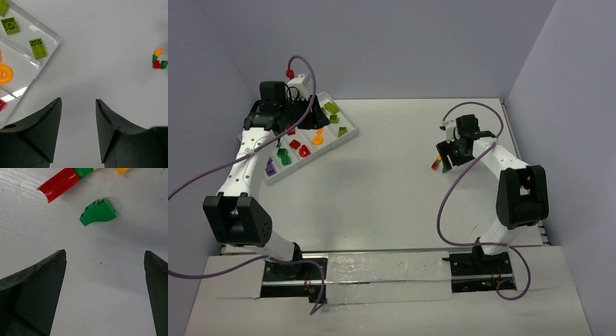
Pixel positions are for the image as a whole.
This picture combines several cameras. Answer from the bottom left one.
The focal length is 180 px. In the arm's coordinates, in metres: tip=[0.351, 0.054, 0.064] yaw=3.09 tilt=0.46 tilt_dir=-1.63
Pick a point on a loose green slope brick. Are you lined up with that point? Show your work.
Loose green slope brick: pixel (97, 211)
Spot straight below the gripper: (106, 228)
Gap right in the image ≈ -0.007 m
Gap up in the image ≈ 0.024 m
Image right, in the arm's axes = (cos(yaw), sin(yaw)) = (cos(3.09), sin(3.09)) = (-0.999, 0.052)
Image up, in the arm's axes = (-sin(yaw), cos(yaw)) = (-0.052, -0.999)
Move = gap right × image right + gap up × image up = -0.007 × (-0.999, 0.052) + 0.024 × (-0.052, -0.999) = (0.006, -0.024) m
Target = tip + move = (0.351, 0.054) + (0.006, -0.024) = (0.357, 0.030) m
Length of the move = √(0.006² + (-0.024)²) = 0.025 m
Lined up (within 0.02 m)? 0.025 ≥ 0.02, so no
